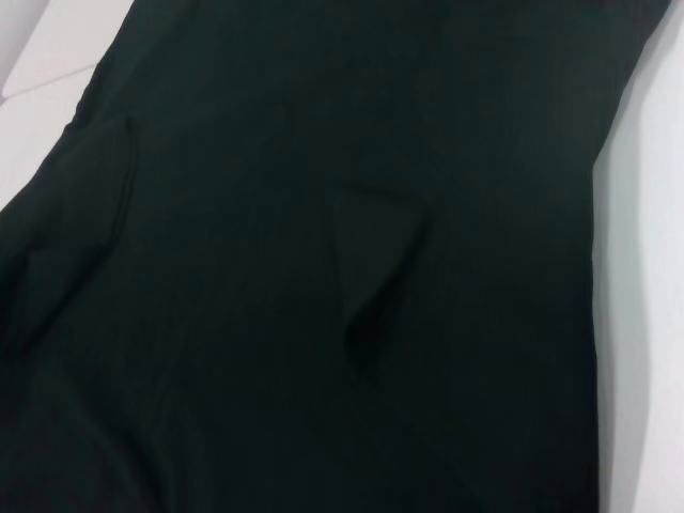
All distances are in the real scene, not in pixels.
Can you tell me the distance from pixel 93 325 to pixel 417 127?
24.8 cm

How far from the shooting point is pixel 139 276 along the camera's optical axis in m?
0.414

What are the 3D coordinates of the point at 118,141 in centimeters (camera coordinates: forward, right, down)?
(51.3, -18.1, -9.2)

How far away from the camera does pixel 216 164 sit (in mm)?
417

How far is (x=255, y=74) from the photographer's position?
43.9 centimetres

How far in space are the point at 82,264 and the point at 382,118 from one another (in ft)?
0.799

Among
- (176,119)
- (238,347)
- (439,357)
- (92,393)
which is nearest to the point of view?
(439,357)

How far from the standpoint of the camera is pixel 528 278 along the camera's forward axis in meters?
0.276

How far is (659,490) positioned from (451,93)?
7.87 inches

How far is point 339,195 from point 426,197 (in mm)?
52

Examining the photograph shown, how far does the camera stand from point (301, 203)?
352mm

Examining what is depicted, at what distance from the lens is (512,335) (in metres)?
0.271

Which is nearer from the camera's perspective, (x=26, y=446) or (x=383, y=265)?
(x=383, y=265)

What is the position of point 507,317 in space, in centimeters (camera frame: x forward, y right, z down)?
(27.4, 6.7, 2.5)

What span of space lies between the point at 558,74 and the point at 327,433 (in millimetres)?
194

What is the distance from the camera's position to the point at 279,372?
0.321m

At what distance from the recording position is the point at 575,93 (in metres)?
0.295

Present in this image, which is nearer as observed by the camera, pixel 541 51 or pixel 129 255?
pixel 541 51

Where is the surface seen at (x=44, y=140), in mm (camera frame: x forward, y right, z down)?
(636, -296, -115)

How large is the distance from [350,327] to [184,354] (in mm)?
113

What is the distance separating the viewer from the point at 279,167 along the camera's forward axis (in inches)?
14.87

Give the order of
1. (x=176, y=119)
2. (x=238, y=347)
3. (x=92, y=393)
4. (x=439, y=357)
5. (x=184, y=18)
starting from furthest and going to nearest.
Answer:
1. (x=184, y=18)
2. (x=176, y=119)
3. (x=92, y=393)
4. (x=238, y=347)
5. (x=439, y=357)
